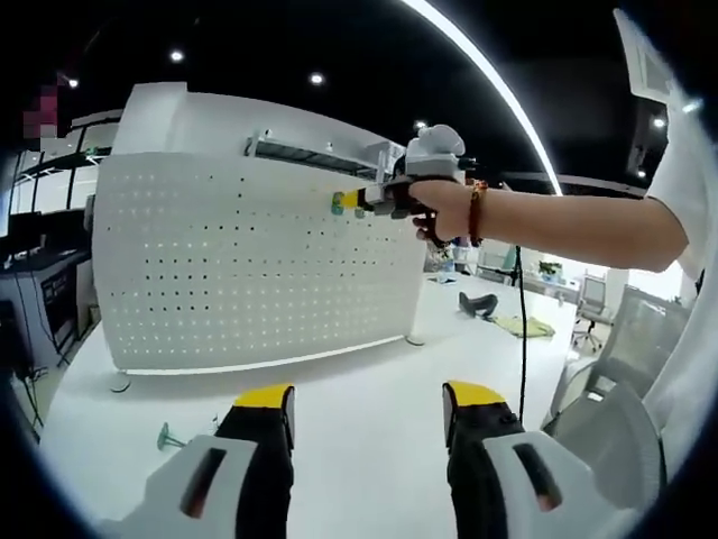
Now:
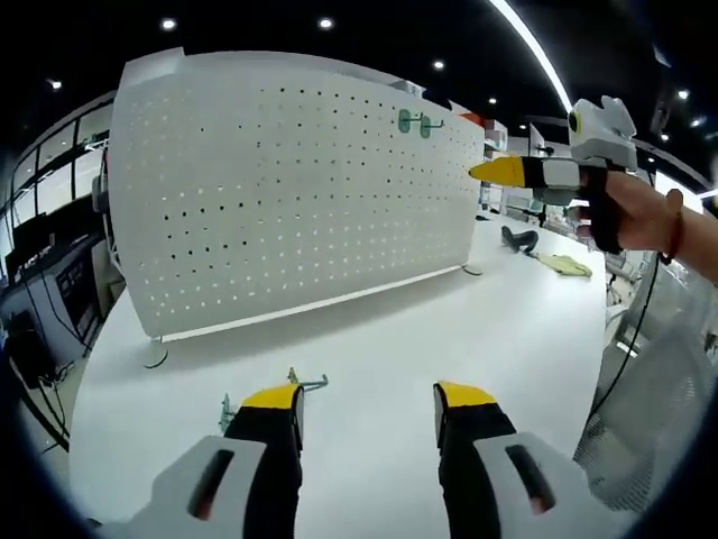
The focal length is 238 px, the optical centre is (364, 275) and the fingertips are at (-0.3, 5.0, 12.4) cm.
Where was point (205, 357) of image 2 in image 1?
[162, 393]
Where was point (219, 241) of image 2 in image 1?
[185, 290]
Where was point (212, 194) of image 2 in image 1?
[182, 249]
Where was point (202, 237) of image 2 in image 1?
[173, 283]
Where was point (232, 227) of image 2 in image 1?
[196, 280]
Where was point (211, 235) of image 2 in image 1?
[181, 283]
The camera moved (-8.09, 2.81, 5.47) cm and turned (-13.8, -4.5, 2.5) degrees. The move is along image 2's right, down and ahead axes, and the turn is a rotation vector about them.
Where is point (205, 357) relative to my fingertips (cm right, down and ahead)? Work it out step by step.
Match in image 1: (162, 393)
Lens distortion: too large to triangulate
Estimated depth ≈ 25.2 cm
Right of the camera ≈ -21.3 cm
Down from the camera ≈ 11.0 cm
From the fingertips = (right, down, depth) − fingertips = (-21.3, 11.0, 25.2) − (-0.3, 5.0, 12.4) = (-21.0, 6.0, 12.8) cm
Between the fingers? no
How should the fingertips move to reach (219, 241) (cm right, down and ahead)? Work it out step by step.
Match in image 1: (185, 290)
Lens distortion: too large to triangulate
Estimated depth ≈ 26.5 cm
Right of the camera ≈ -18.9 cm
Down from the camera ≈ -4.3 cm
From the fingertips = (right, down, depth) − fingertips = (-18.9, -4.3, 26.5) − (-0.3, 5.0, 12.4) = (-18.6, -9.3, 14.1) cm
Between the fingers? no
